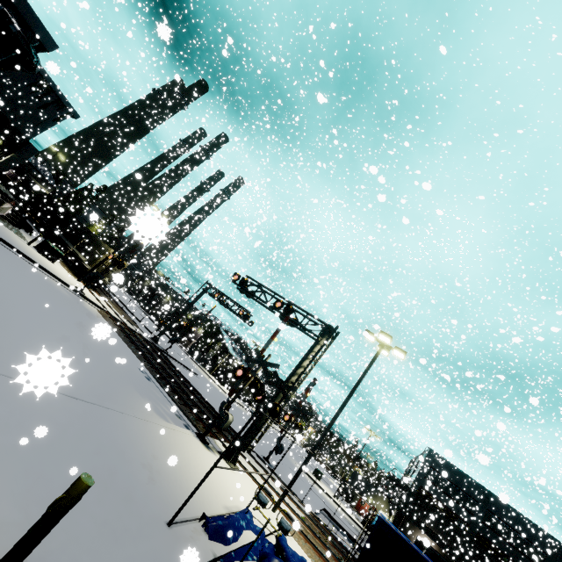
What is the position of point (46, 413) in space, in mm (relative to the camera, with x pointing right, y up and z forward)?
(-5176, -2912, 6191)

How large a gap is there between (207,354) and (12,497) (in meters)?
58.5

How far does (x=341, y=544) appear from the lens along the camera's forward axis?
16.9m

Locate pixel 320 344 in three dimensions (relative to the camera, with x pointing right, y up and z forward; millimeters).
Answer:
(2264, -3689, 16281)

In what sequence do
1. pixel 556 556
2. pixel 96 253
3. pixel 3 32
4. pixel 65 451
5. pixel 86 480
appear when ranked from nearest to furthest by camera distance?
pixel 86 480 → pixel 65 451 → pixel 3 32 → pixel 96 253 → pixel 556 556

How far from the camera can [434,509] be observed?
129ft

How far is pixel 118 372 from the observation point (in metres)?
13.5

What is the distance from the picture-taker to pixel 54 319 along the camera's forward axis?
1281 cm

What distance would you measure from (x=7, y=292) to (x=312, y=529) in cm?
1784

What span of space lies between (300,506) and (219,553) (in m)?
13.9

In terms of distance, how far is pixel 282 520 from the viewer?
21.5 ft

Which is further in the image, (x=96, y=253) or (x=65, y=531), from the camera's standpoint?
(x=96, y=253)

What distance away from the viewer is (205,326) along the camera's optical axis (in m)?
59.5

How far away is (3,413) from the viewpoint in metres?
5.23

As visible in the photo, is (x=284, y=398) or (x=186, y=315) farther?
(x=186, y=315)

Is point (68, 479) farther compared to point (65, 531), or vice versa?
point (68, 479)

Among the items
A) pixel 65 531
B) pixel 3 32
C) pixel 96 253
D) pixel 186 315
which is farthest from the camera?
pixel 186 315

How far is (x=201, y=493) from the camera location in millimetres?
8742

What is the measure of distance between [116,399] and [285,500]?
11.9 meters

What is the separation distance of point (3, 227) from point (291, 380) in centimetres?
2295

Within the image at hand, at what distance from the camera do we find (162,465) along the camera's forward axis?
8242 mm

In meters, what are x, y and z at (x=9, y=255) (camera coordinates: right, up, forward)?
(-15.54, 1.43, 16.06)

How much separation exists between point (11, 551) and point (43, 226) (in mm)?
42525
